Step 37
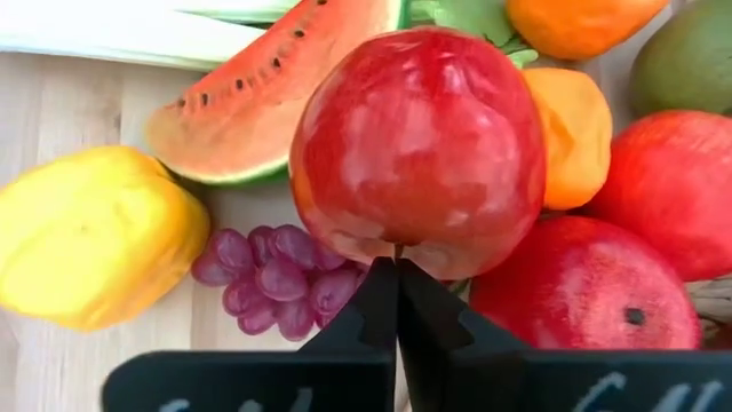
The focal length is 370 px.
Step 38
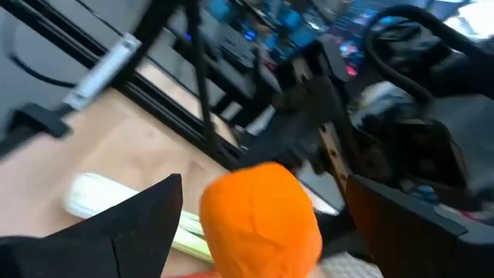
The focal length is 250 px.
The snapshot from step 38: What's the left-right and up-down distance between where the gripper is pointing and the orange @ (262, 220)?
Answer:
Left by 2 millimetres, down by 23 millimetres
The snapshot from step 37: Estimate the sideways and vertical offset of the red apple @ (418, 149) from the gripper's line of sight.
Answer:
Right by 2 millimetres, up by 38 millimetres
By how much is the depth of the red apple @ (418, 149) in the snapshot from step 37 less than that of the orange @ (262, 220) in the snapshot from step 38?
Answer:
33 millimetres
